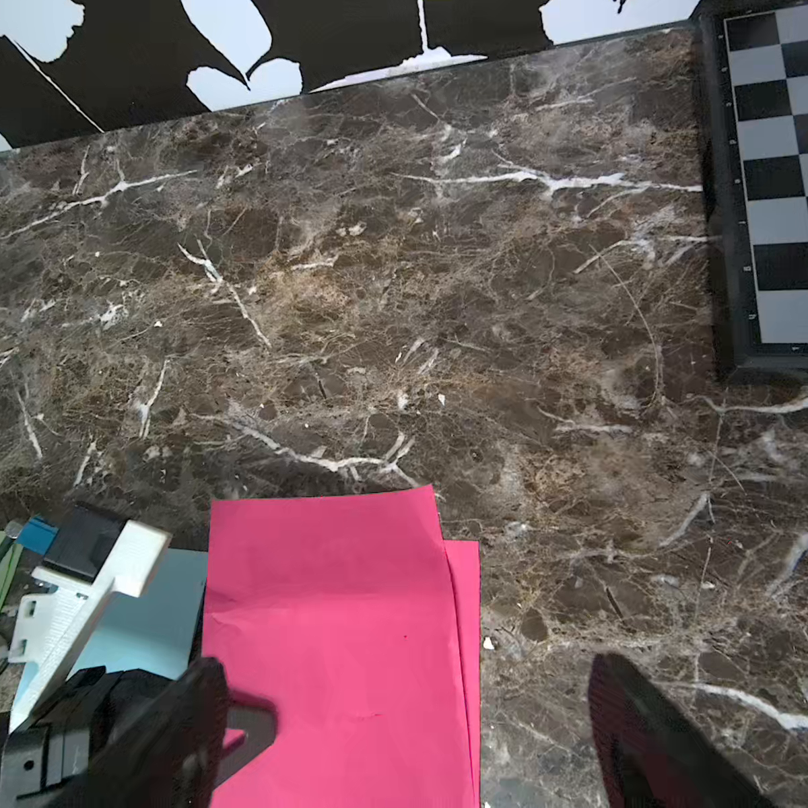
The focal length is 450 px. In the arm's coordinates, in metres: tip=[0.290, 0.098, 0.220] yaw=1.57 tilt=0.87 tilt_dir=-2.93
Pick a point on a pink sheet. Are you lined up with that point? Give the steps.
Pink sheet: pixel (330, 629)
Going straight down, the gripper lands at: (478, 635)
Gap right in the image ≈ -0.074 m
Gap up in the image ≈ 0.003 m
Image right, in the arm's axes = (cos(yaw), sin(yaw)) = (cos(1.57), sin(1.57)) = (0.001, 1.000)
Image up, in the arm's axes = (-sin(yaw), cos(yaw)) = (-1.000, 0.001)
Move = gap right × image right + gap up × image up = -0.074 × (0.001, 1.000) + 0.003 × (-1.000, 0.001) = (-0.003, -0.074) m
Goal = tip + move = (0.290, 0.098) + (-0.003, -0.074) = (0.287, 0.024) m
Length of the move = √((-0.003)² + (-0.074)²) = 0.074 m
Lined up (within 0.02 m)? 0.074 ≥ 0.02, so no
